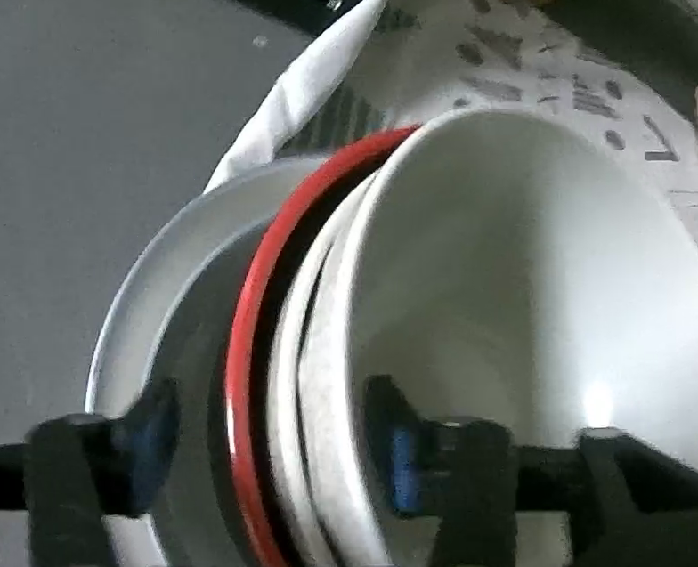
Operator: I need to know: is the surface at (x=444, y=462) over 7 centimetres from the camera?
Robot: yes
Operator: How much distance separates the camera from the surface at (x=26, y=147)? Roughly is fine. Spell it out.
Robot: twenty-four centimetres
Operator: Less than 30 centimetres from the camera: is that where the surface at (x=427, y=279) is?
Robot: yes
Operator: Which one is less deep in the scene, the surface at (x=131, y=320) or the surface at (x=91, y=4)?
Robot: the surface at (x=131, y=320)
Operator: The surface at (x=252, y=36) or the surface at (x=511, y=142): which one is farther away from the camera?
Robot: the surface at (x=252, y=36)
